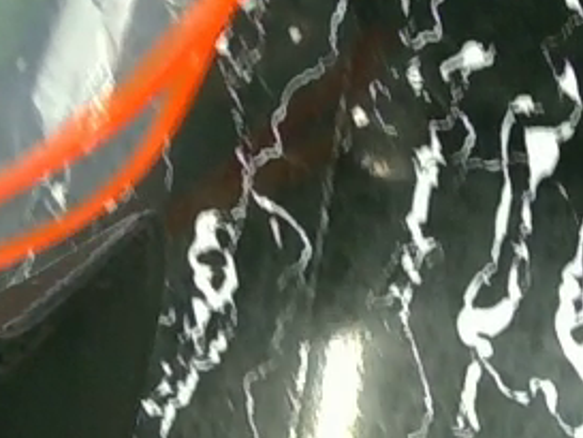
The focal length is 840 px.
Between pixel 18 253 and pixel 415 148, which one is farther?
pixel 18 253

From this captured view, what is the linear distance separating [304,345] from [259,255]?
0.147ft

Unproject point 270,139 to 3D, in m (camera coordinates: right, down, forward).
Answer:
(-0.009, -0.036, 0.382)

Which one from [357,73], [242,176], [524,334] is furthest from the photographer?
[242,176]

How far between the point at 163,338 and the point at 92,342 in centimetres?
29.9

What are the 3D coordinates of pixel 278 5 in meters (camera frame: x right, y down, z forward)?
(-0.006, -0.097, 0.376)

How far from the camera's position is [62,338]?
0.352 feet

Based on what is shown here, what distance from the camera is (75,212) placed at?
1.399 ft

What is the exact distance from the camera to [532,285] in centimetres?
33.5

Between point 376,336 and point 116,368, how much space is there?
0.809 feet

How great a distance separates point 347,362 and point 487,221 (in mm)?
88

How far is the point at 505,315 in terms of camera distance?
34.1cm

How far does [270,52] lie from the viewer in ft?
1.24

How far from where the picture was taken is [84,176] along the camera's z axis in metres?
0.43

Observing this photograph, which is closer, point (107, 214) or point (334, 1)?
point (334, 1)

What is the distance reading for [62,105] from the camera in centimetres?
42.9

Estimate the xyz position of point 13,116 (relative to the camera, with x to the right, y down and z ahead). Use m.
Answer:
(-0.142, -0.054, 0.444)

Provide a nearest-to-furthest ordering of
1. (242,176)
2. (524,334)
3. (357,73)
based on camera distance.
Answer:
(524,334) < (357,73) < (242,176)

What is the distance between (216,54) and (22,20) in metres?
0.12

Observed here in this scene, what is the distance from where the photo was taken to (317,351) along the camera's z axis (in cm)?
37.8

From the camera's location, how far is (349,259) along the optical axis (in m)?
0.37

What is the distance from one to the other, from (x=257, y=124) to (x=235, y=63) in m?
0.03

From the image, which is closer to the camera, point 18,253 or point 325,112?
point 325,112
